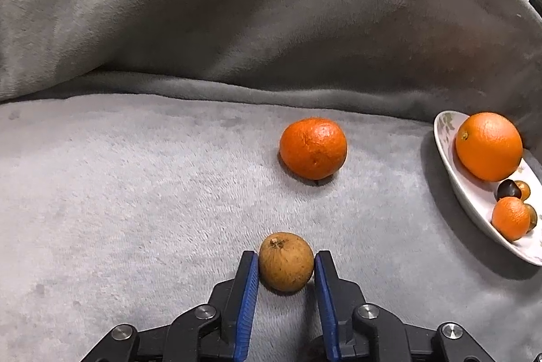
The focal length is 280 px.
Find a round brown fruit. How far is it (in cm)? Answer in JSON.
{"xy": [285, 255], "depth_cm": 11.5}
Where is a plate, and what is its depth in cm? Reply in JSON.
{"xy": [481, 195], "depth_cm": 21.0}
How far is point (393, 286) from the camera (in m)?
0.137
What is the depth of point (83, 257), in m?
0.104
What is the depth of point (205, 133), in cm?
17.3
